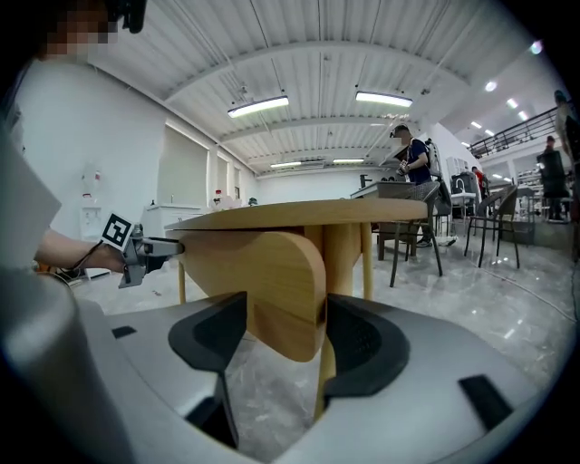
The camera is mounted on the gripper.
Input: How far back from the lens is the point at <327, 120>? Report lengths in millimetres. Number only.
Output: 2790
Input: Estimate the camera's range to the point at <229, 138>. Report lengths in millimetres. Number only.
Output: 3241
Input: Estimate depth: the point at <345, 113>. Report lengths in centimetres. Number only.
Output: 262.8
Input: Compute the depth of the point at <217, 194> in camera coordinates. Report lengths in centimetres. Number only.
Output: 63.0
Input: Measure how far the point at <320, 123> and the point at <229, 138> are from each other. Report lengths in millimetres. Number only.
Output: 2447
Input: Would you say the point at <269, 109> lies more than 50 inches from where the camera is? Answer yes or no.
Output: yes
